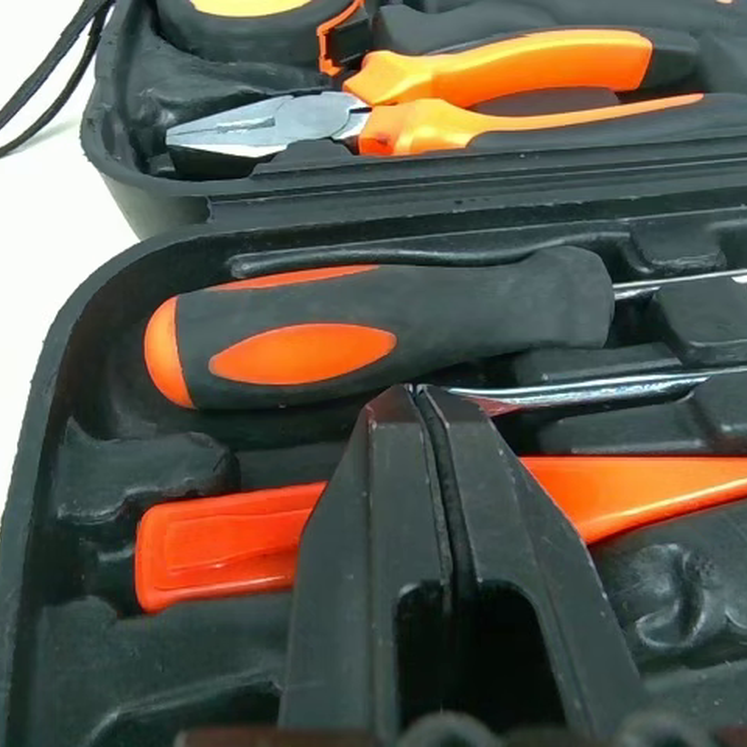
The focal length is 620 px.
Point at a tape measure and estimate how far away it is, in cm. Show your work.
Location: (322, 35)
Endpoints: (167, 37), (369, 37)
Size in the image = 369 - 167 = 202 px
Actual size ≈ 5.6 cm
Distance = focal length × actual size / size in the image = 620 × 5.6 / 202 = 17.2 cm
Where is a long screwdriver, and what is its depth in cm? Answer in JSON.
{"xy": [221, 545], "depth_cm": 8.9}
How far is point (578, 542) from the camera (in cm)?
6.4
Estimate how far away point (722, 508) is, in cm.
9.6
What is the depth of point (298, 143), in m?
0.143
